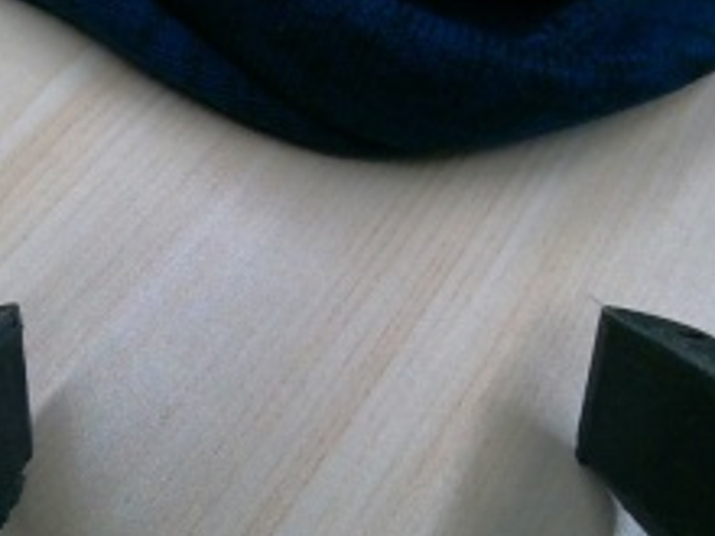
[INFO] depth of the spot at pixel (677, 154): 145 mm
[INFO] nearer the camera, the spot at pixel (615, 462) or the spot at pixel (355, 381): the spot at pixel (615, 462)
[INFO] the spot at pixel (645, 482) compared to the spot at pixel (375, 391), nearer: the spot at pixel (645, 482)
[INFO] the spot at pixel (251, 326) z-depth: 113 mm
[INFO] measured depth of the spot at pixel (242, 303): 115 mm
